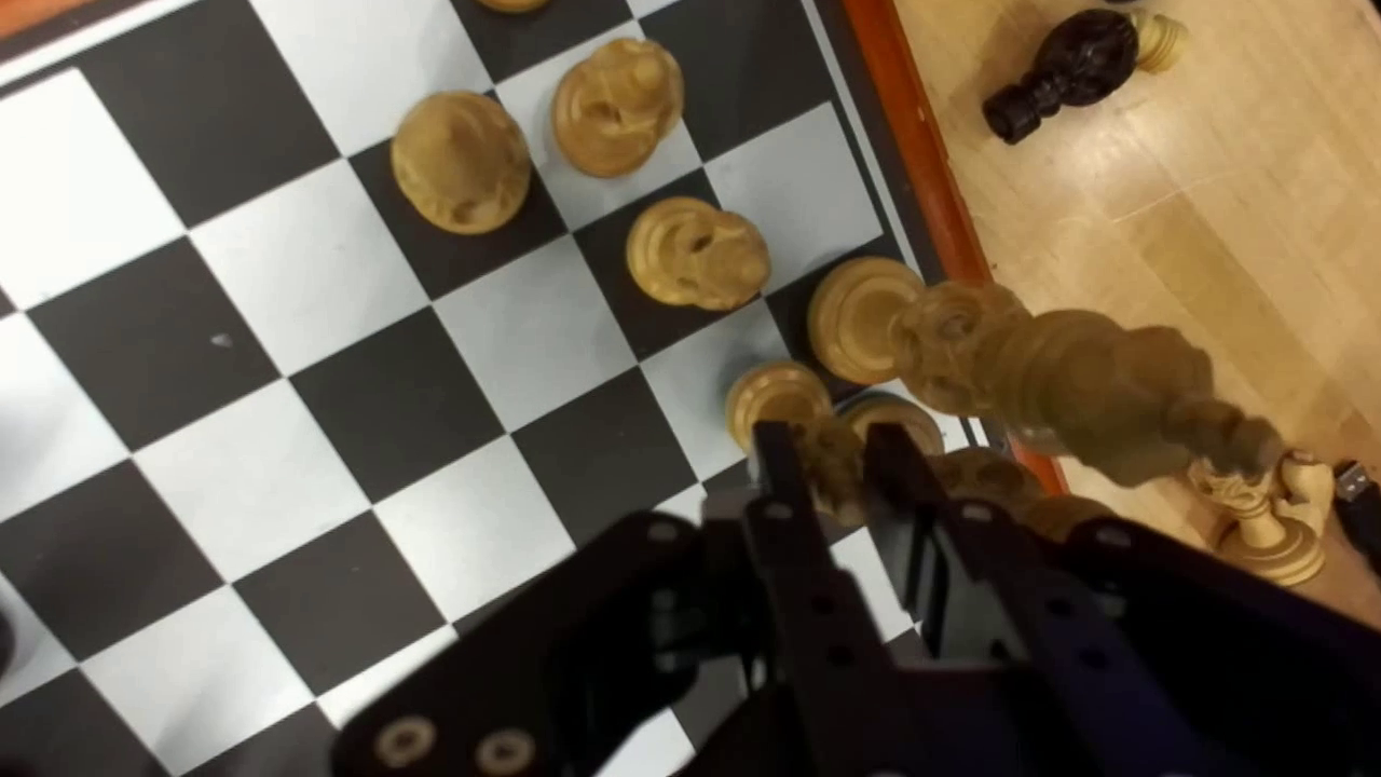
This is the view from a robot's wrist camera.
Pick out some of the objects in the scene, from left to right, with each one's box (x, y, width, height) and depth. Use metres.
- chessboard: [0, 0, 943, 777], 0.197 m
- dark brown chess piece: [983, 9, 204, 136], 0.228 m

